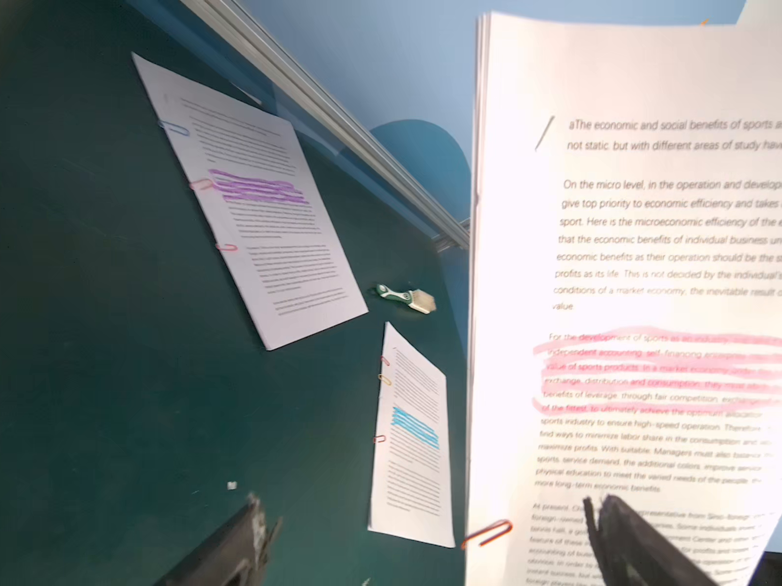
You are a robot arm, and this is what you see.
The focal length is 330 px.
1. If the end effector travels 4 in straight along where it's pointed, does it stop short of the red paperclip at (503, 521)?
No
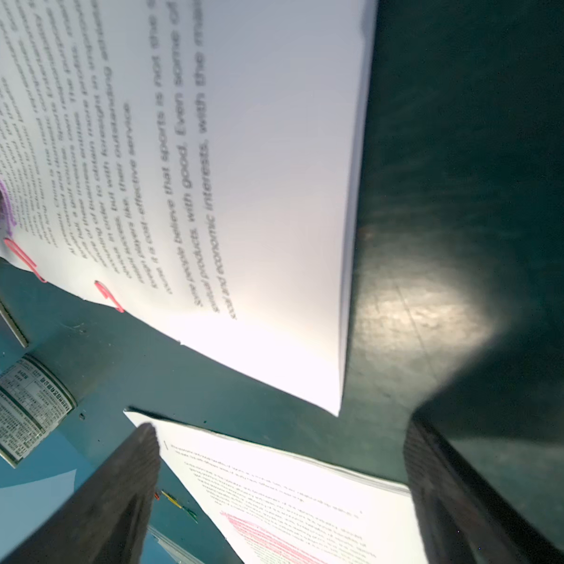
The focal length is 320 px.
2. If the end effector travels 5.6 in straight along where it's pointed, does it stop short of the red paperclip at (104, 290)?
No
